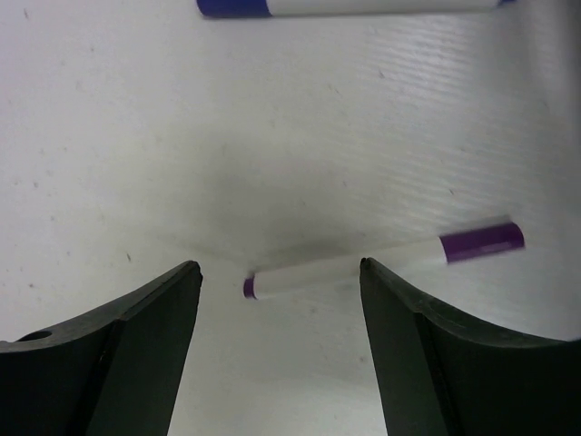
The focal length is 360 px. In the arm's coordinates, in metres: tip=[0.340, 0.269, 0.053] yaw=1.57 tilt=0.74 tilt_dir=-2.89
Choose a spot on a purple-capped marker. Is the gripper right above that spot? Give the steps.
Purple-capped marker: at (445, 250)
Going straight down, the gripper lands at: (291, 254)
Gap right in the image ≈ 0.068 m
Gap up in the image ≈ 0.005 m
Image right, in the arm's axes = (cos(yaw), sin(yaw)) = (cos(1.57), sin(1.57)) = (0.001, 1.000)
Image up, in the arm's axes = (-sin(yaw), cos(yaw)) = (-1.000, 0.001)
Move = gap right × image right + gap up × image up = 0.068 × (0.001, 1.000) + 0.005 × (-1.000, 0.001) = (-0.005, 0.068) m
Target = tip + move = (0.340, 0.269) + (-0.005, 0.068) = (0.335, 0.337) m
Distance to move = √((-0.005)² + 0.068²) = 0.068 m
Lined up (within 0.02 m)? 0.068 ≥ 0.02, so no
